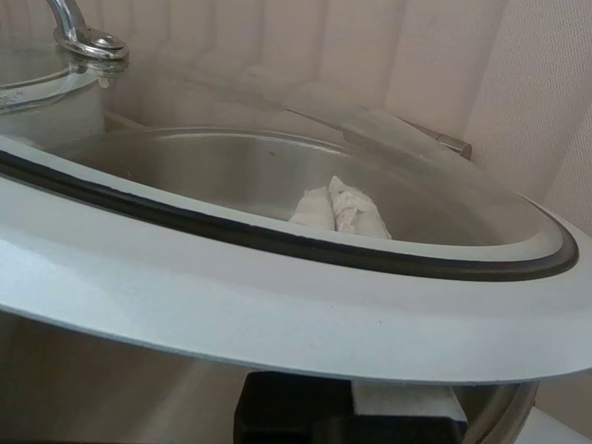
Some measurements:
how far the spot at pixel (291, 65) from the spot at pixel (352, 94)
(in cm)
7.9 cm

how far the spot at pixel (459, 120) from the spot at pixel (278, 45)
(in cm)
20.5 cm

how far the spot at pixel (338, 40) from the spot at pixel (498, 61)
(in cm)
14.6 cm

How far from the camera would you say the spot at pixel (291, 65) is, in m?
0.432 m

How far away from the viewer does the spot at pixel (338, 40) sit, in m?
0.390 m

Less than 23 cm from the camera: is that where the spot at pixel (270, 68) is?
no

